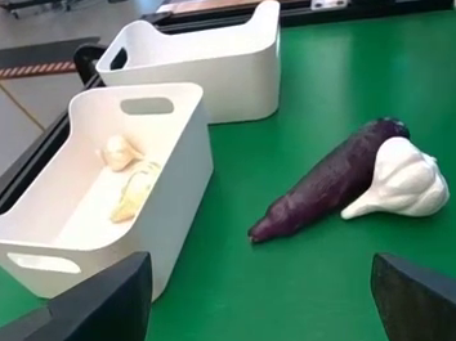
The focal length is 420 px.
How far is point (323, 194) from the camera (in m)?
0.330
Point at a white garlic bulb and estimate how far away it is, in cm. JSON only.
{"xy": [408, 192], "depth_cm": 29.7}
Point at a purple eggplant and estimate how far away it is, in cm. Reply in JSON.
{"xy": [336, 180], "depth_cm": 33.1}
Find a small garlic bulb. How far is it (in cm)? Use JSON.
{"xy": [119, 153], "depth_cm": 42.2}
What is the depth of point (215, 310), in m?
0.304
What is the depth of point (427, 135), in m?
0.390
